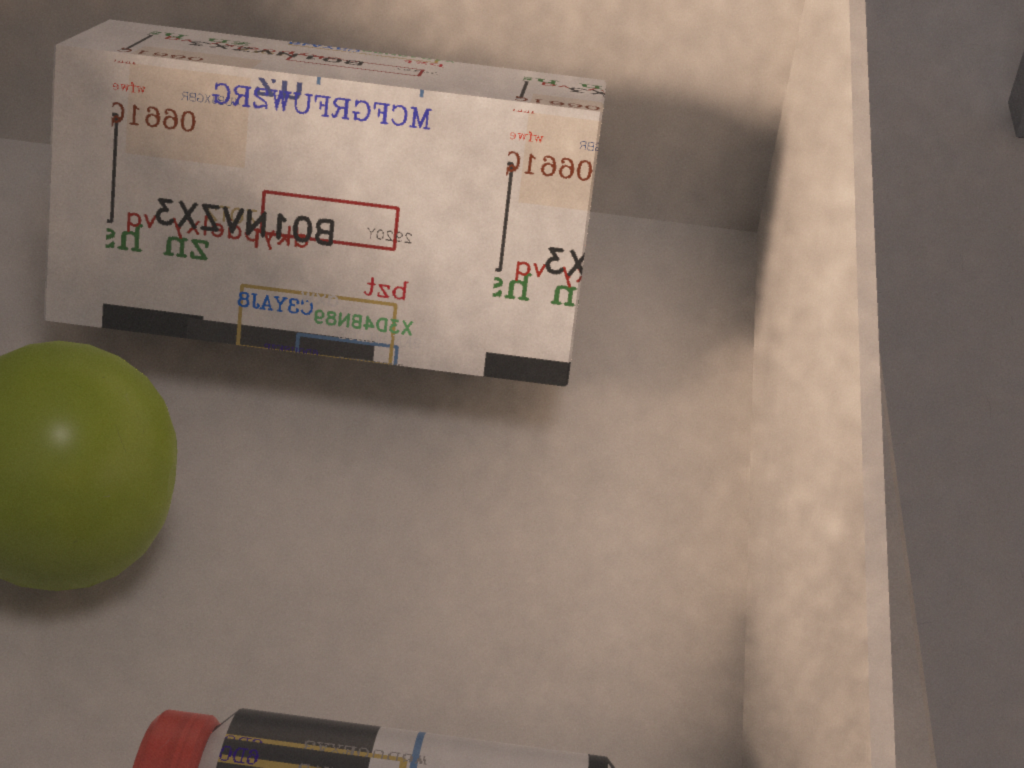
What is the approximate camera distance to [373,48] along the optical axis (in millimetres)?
670

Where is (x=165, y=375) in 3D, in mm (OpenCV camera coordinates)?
(-114, -3, 633)

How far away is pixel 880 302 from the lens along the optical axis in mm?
1612

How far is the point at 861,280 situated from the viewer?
17.10 inches

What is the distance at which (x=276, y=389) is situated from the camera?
63.2 cm

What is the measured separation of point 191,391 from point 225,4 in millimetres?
138

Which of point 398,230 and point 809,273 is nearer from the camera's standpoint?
point 809,273

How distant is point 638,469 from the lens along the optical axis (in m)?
0.618

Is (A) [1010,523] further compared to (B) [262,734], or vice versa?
(A) [1010,523]

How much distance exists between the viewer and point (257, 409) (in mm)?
625

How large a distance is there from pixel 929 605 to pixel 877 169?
0.506 meters

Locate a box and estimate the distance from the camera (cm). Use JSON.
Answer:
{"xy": [320, 199], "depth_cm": 59.1}

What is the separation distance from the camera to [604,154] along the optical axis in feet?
2.266

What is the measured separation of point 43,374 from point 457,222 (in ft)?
0.445

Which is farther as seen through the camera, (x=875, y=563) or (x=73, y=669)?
(x=73, y=669)

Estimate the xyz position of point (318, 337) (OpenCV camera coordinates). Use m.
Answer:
(-0.061, -0.015, 0.604)

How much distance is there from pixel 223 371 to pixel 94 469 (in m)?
0.118

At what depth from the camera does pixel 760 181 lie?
691mm
